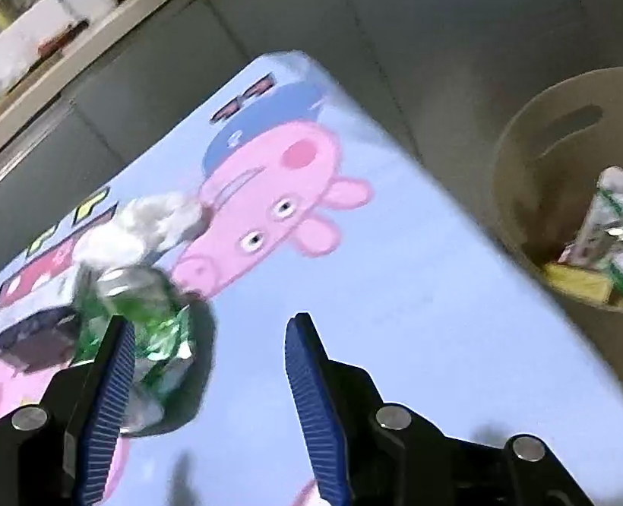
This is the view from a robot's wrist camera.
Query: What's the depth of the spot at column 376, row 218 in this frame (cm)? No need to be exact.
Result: ~28cm
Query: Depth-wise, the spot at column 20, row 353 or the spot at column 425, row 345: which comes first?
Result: The spot at column 425, row 345
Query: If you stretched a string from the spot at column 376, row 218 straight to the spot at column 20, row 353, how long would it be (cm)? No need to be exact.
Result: ~30cm
